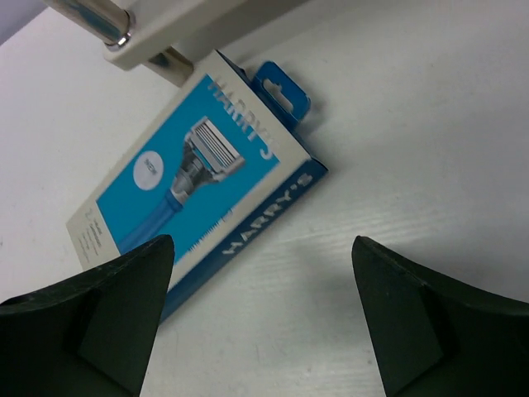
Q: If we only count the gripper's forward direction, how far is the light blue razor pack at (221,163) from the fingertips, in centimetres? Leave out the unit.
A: 6.7
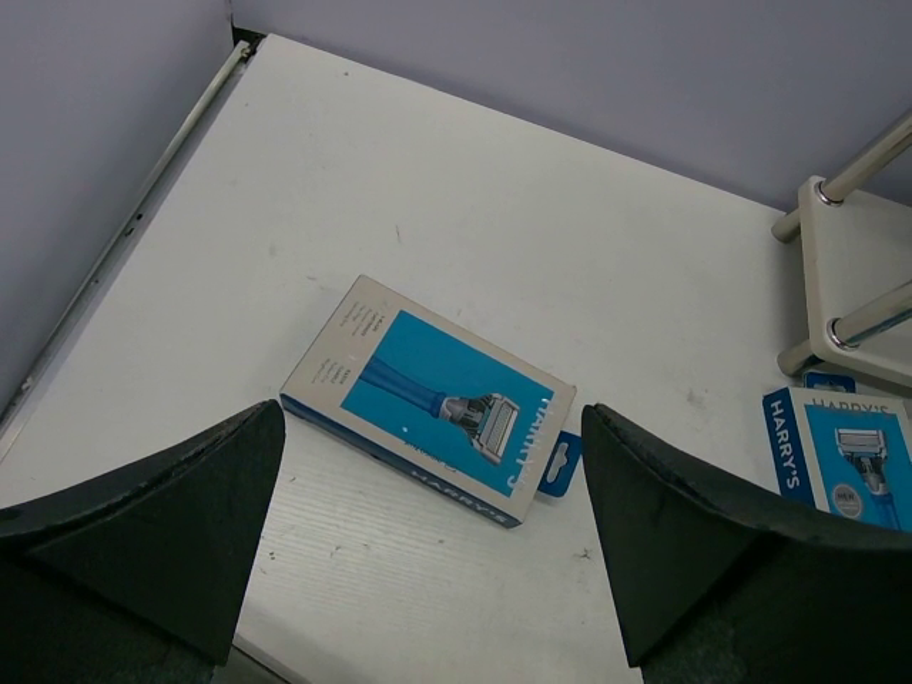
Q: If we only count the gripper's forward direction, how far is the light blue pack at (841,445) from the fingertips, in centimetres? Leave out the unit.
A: 14.9
